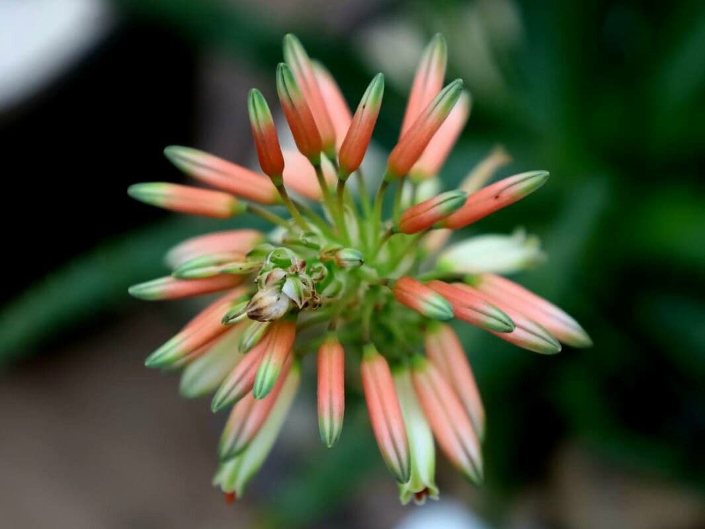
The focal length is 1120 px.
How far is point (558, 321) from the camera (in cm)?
22.3
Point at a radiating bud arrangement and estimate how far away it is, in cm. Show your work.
Location: (347, 275)
Opposite edges: (290, 35), (403, 500)
Size in pixels = sqrt((403 - 290)**2 + (500 - 35)**2) = 479 px
Real size ~ 9.7 cm
Distance = focal length * real size / size in pixels = 1120 * 9.7 / 479 = 22.7 cm
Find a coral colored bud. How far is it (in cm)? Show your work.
Location: (385, 413)
Opposite edges: (367, 344), (404, 483)
Size in pixels = sqrt((404 - 367)**2 + (483 - 344)**2) = 144 px
Real size ~ 2.8 cm
Distance = focal length * real size / size in pixels = 1120 * 2.8 / 144 = 21.8 cm
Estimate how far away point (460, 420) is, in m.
0.225
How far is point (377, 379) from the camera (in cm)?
22.2
